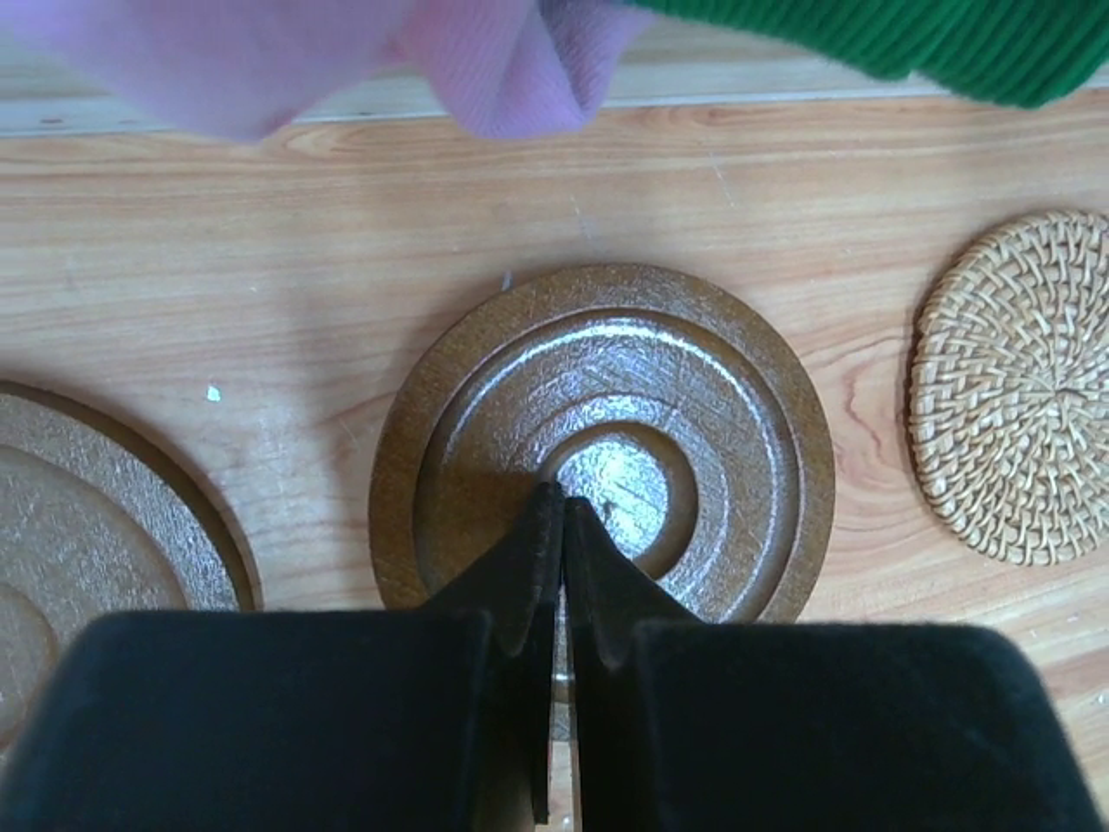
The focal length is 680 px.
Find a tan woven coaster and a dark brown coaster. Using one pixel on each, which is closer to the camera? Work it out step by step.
Tan woven coaster: pixel (1011, 368), depth ≈ 18.0 cm
Dark brown coaster: pixel (633, 385), depth ≈ 15.0 cm
Depths: 15.0 < 18.0
Closer: dark brown coaster
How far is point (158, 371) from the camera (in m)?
0.134
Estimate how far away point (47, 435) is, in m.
0.121
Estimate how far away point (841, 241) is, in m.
0.168
